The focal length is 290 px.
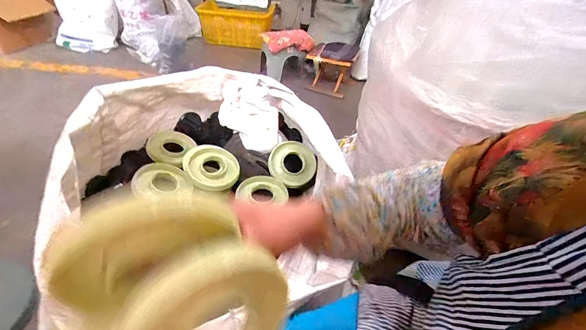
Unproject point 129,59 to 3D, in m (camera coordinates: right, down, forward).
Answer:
(-1.372, -0.886, 2.465)

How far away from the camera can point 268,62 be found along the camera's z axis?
98.07 inches

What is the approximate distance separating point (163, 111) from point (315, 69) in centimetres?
174.8

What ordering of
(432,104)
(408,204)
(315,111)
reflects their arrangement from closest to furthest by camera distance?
(408,204) < (432,104) < (315,111)

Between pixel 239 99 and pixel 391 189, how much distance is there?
25.32 inches

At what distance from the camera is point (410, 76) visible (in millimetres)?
607

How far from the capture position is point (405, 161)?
0.717m

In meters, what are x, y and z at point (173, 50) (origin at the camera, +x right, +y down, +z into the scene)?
(-0.937, -0.892, 2.297)

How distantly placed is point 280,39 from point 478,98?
2.042 meters

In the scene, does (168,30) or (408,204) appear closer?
(408,204)

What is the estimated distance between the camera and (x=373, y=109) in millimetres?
823

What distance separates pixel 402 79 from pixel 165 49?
217.9cm

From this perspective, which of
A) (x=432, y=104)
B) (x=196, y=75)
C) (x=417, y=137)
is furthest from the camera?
(x=196, y=75)

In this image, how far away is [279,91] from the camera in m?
0.894

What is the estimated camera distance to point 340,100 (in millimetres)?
2373

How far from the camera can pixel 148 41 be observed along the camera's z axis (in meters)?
2.378

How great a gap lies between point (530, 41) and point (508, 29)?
0.036 meters

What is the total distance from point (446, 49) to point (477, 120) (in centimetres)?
17.0

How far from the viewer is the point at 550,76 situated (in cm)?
45.9

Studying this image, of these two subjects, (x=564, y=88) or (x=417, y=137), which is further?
(x=417, y=137)

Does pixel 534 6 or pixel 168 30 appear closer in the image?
pixel 534 6

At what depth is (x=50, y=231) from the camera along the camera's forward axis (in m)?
0.412

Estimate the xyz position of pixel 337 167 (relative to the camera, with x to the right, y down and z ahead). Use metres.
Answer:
(0.115, 0.007, 0.758)
